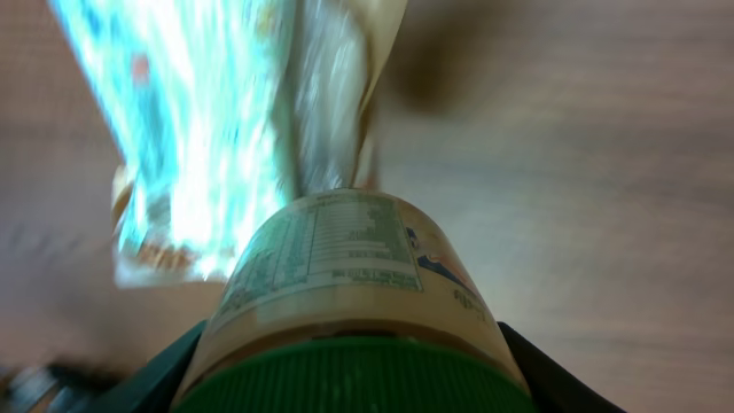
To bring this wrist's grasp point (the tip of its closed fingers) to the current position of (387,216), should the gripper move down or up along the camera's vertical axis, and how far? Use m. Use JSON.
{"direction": "up", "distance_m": 0.032}

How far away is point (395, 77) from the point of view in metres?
0.155

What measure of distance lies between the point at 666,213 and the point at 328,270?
159 millimetres

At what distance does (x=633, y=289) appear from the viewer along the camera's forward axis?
18.0 cm

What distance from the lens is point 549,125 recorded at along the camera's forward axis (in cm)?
14.9

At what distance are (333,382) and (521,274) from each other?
0.165 metres

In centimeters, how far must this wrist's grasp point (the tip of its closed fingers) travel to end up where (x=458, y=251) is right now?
11.3

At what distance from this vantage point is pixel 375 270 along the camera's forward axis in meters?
0.073

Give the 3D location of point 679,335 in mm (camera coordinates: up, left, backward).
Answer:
(-67, -161, -187)

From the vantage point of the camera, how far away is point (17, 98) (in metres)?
0.220

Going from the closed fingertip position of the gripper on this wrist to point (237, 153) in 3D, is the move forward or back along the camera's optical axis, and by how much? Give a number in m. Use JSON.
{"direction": "forward", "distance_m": 0.043}

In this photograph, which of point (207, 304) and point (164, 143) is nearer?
point (164, 143)

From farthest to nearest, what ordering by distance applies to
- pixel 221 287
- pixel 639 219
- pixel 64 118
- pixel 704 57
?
pixel 221 287 → pixel 64 118 → pixel 639 219 → pixel 704 57

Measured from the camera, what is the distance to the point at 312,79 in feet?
0.466

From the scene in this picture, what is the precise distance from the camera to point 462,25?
138mm

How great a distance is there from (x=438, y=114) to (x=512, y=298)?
112mm

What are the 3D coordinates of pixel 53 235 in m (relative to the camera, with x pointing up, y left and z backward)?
(-0.025, 0.245, -0.291)

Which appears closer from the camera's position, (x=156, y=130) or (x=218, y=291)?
(x=156, y=130)

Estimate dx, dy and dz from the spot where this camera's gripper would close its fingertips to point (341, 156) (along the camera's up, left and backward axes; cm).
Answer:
(5.5, 0.9, -6.2)

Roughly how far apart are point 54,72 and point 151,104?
13.0cm

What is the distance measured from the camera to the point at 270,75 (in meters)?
0.124

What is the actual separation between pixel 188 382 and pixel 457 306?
0.051 metres

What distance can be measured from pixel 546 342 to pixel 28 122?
34.0 centimetres

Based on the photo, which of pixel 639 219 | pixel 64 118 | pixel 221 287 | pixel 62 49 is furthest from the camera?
pixel 221 287

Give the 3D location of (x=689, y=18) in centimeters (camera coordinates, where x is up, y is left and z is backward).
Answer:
(6.0, -10.6, -12.0)

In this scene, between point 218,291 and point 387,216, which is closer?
point 387,216

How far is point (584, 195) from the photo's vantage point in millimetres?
161
